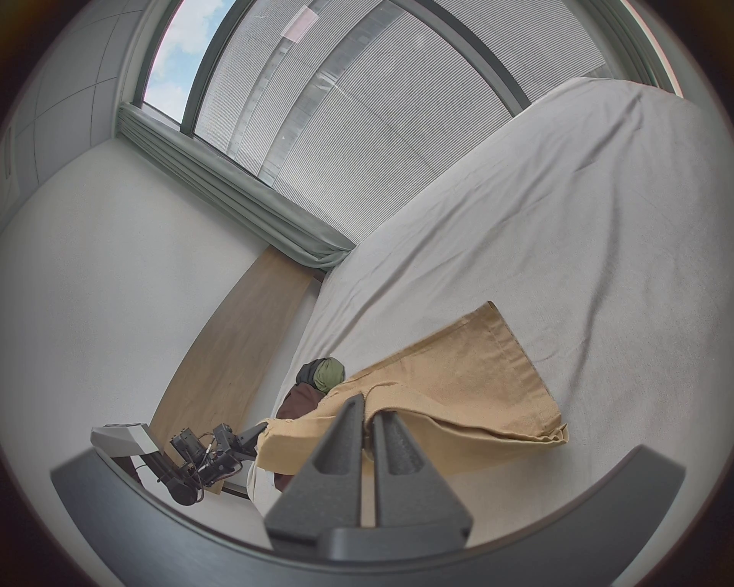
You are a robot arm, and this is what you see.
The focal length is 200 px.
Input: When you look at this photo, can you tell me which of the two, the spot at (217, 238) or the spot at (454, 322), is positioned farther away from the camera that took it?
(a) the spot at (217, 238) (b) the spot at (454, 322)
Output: a
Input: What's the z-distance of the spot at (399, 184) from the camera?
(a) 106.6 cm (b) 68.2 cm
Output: a
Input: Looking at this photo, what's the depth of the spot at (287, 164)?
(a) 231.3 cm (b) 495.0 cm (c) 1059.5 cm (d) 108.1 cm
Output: d
